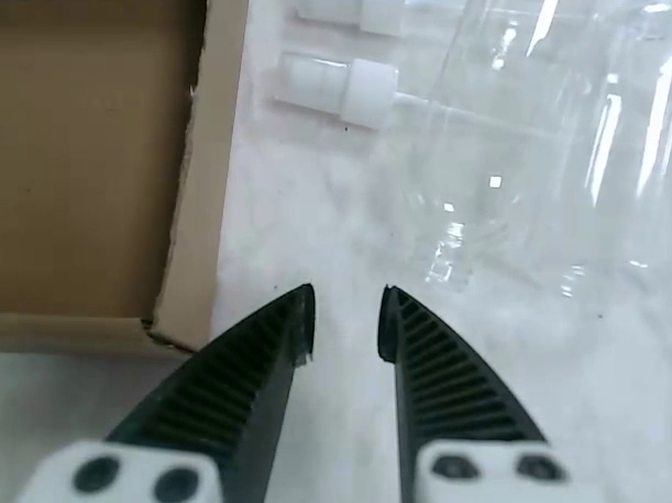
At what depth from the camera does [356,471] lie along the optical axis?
0.497ft

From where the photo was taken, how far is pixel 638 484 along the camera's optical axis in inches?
5.85

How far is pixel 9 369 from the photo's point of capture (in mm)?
164

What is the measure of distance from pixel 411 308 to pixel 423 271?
45 mm

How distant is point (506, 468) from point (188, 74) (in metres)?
0.179

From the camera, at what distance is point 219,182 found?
17.2 centimetres

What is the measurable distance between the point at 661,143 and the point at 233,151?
16.2cm

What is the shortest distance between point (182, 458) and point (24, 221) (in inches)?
5.61

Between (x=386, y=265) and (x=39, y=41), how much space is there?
16.7 centimetres

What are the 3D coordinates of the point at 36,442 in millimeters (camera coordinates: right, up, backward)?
(-93, -59, -156)

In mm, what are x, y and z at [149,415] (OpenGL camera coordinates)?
(-33, -29, -88)

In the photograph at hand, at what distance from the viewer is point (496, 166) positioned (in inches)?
7.24

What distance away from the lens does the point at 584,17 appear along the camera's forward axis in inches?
8.09

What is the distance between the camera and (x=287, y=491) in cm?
15.0

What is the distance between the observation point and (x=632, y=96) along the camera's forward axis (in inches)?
7.58

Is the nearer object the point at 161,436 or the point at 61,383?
the point at 161,436

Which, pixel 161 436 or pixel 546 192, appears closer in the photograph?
pixel 161 436

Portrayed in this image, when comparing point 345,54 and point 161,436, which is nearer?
point 161,436

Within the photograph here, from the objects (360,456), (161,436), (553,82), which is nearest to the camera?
(161,436)

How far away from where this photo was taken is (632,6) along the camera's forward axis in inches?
8.16

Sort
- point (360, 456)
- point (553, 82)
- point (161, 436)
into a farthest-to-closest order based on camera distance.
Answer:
point (553, 82), point (360, 456), point (161, 436)

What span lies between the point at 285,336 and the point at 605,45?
0.182 metres

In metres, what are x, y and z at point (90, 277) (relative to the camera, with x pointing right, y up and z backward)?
(-0.083, -0.009, -0.171)
